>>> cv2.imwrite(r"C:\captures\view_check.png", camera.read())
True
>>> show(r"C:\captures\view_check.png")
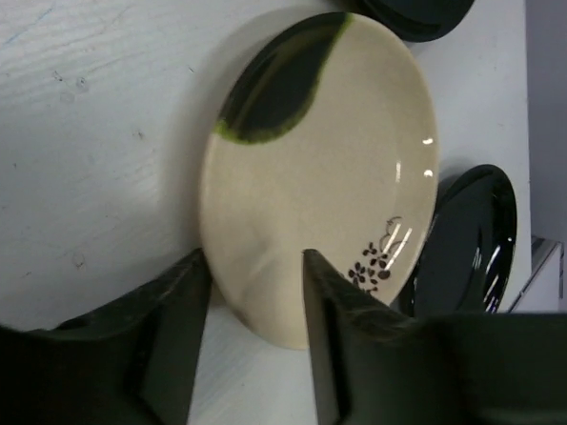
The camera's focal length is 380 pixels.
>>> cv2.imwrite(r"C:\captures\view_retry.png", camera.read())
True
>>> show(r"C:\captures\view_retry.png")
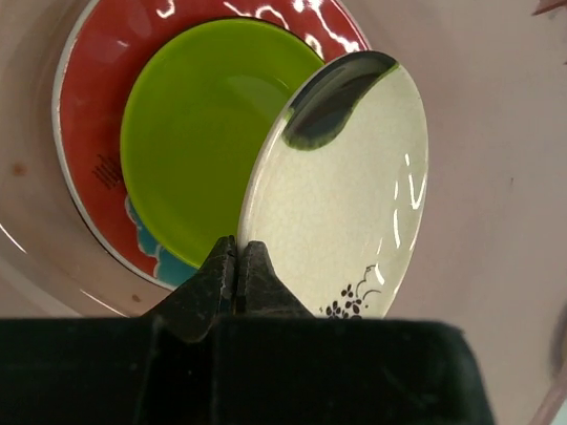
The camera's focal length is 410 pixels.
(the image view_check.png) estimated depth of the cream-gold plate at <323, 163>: 0.18 m
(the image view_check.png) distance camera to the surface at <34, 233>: 0.11 m
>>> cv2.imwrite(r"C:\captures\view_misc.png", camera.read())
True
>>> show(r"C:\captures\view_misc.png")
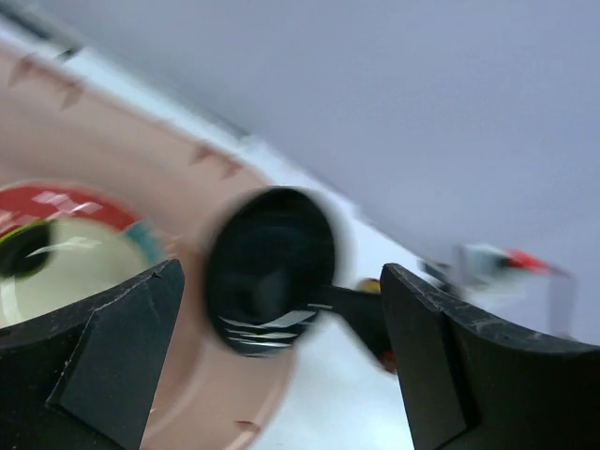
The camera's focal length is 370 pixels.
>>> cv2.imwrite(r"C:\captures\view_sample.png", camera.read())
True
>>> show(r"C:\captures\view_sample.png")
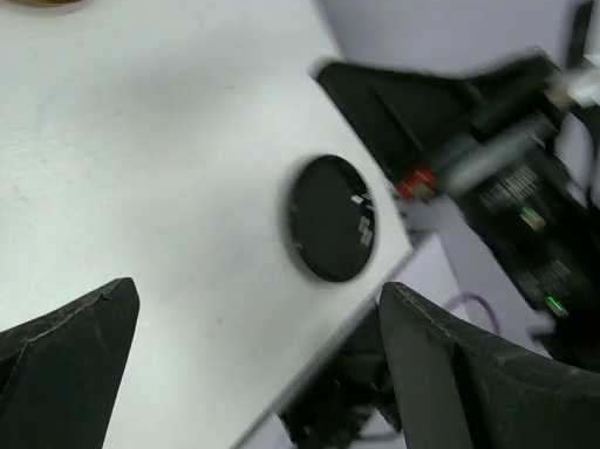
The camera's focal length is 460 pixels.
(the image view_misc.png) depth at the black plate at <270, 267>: 0.33 m
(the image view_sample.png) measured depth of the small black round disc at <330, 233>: 0.54 m
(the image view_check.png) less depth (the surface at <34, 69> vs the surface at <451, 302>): the surface at <34, 69>
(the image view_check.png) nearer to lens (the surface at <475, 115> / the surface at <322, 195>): the surface at <322, 195>
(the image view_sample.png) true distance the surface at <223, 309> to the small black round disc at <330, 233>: 0.17 m
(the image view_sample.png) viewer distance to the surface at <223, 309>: 0.43 m
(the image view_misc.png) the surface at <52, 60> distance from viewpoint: 0.50 m
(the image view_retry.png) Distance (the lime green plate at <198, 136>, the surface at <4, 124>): 0.11 m
